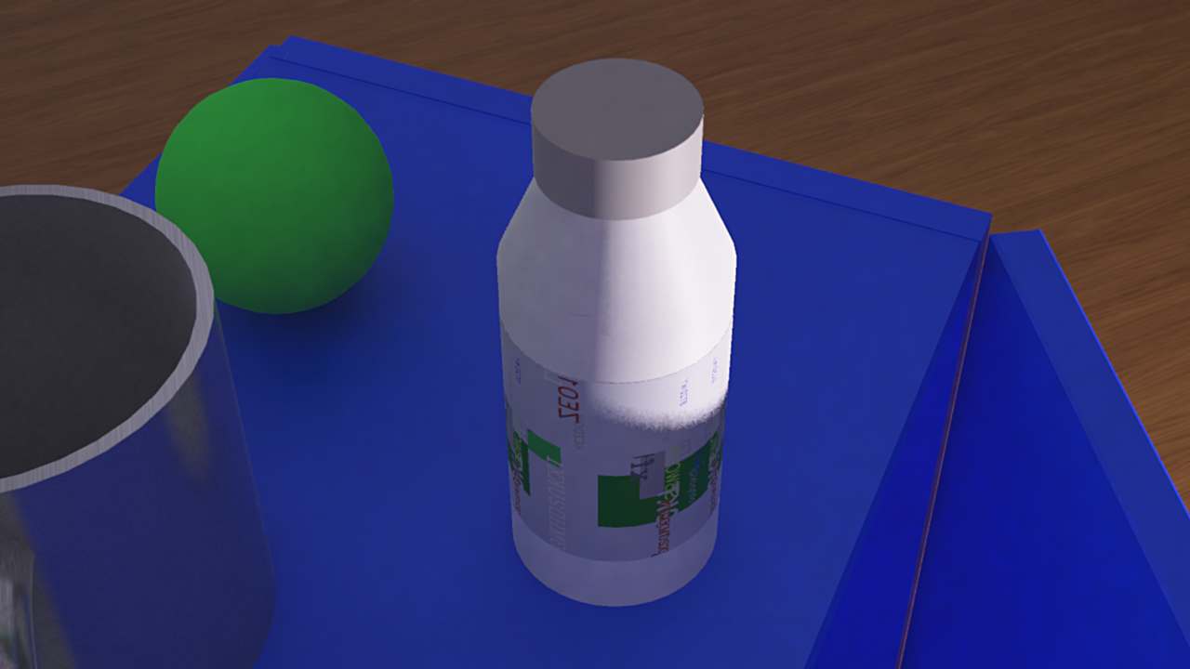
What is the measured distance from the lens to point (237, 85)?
398 millimetres

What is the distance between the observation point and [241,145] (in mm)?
382

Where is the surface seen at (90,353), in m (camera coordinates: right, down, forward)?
(-0.106, 0.004, 0.354)

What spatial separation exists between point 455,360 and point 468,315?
16mm

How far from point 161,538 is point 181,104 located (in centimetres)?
122.7

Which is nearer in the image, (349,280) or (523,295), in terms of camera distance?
(523,295)

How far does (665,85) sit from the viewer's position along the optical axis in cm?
29.8

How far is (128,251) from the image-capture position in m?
0.329

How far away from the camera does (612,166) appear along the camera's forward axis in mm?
283

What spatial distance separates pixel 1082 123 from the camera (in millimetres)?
1443

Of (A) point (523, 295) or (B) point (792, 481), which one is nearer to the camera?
(A) point (523, 295)

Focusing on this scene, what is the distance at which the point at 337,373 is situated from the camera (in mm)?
405

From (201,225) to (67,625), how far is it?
0.384ft

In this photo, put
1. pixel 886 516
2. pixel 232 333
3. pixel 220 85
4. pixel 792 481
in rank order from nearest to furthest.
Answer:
pixel 792 481 → pixel 232 333 → pixel 886 516 → pixel 220 85

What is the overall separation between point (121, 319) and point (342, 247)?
63 mm

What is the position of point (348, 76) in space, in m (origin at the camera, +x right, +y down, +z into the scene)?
(-0.072, -0.075, 0.493)

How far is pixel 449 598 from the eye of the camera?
35.6cm

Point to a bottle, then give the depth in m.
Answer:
(615, 337), 0.300 m
